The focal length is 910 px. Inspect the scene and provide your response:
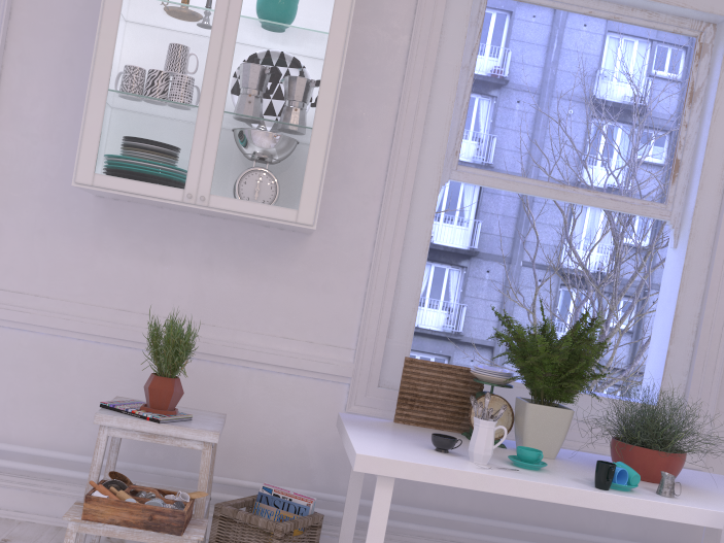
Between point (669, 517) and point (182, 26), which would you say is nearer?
point (669, 517)

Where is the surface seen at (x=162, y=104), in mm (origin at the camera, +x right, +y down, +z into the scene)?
(-663, -552, 3048)

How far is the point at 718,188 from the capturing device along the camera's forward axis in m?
3.68

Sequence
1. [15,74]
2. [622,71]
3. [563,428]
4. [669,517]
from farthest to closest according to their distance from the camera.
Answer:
[622,71], [15,74], [563,428], [669,517]

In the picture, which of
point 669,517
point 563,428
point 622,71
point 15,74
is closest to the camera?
point 669,517

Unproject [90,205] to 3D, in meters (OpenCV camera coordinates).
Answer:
(-1.02, -0.25, 3.41)

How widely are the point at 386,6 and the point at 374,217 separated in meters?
0.80

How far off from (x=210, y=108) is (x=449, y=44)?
1.04m

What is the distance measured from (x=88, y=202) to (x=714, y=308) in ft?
8.08

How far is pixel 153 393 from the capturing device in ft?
9.59

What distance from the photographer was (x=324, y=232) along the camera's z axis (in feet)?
11.5

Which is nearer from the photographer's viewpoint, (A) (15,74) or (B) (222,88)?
(B) (222,88)

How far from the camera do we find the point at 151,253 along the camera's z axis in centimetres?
343

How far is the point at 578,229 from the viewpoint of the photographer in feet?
23.0

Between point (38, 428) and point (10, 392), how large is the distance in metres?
0.17

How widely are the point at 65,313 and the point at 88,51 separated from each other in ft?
3.21

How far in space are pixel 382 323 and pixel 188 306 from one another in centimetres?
74

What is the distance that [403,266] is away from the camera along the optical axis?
3560 mm

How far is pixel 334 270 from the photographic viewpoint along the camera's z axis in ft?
11.5

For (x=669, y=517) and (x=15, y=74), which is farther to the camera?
(x=15, y=74)

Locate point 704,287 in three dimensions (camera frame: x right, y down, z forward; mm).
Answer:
(1370, 67, 3674)

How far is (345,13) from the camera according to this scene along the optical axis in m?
3.11

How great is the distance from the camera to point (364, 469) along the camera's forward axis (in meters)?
2.49
